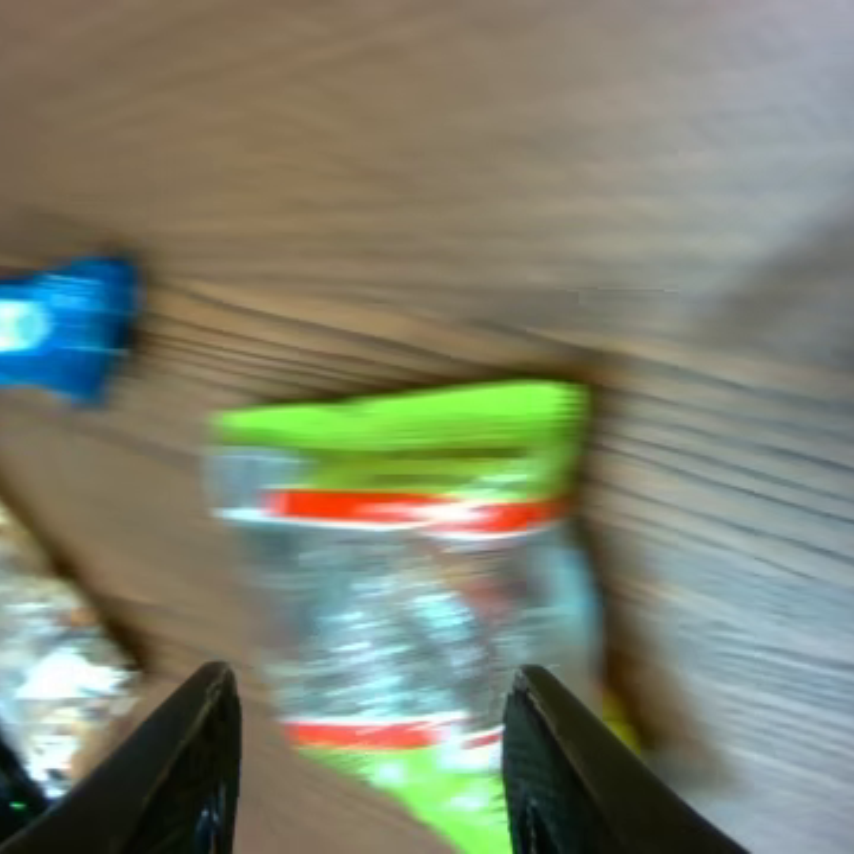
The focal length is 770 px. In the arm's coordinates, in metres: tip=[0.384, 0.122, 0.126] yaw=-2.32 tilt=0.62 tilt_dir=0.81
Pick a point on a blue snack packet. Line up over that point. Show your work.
Blue snack packet: pixel (29, 330)
Spot straight below the gripper: (668, 394)
Offset right in the picture ~ -0.223 m
Offset up in the picture ~ -0.015 m (measured parallel to the ground, though from here the point appears above the landing spot)
Picture right, in the arm's axes = (cos(yaw), sin(yaw)) = (cos(-2.32), sin(-2.32)) = (-0.681, -0.732)
Picture up, in the arm's axes = (-sin(yaw), cos(yaw)) = (0.732, -0.681)
Move = offset right * picture right + offset up * picture up = -0.223 * (-0.681, -0.732) + (-0.015) * (0.732, -0.681) = (0.141, 0.173) m
New position = tip + move = (0.384, 0.122) + (0.141, 0.173) = (0.525, 0.295) m
Distance to move = sqrt(0.141**2 + 0.173**2) = 0.223 m
Lined up before moving (within 0.02 m)? 0.223 >= 0.02, so no
